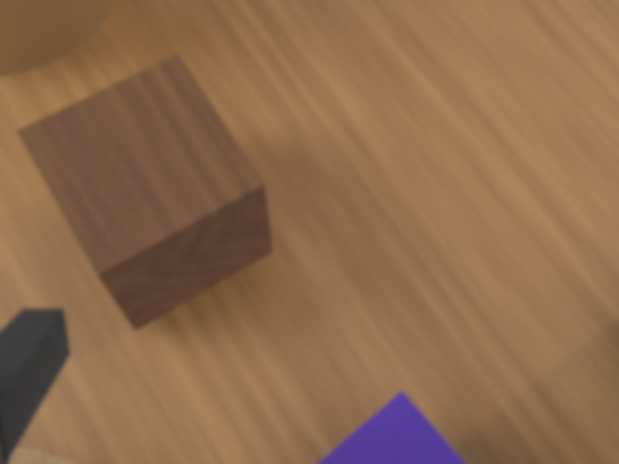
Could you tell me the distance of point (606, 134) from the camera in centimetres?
21.5

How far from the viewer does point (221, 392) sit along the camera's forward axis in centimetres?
19.0

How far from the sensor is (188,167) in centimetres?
17.0

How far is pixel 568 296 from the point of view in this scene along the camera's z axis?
7.78 inches

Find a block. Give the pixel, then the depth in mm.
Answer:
(153, 188), 168 mm

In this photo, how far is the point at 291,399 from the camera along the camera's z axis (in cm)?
18.9

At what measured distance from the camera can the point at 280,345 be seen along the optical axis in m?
0.19

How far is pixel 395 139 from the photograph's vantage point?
0.703 feet

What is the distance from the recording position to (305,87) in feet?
0.72
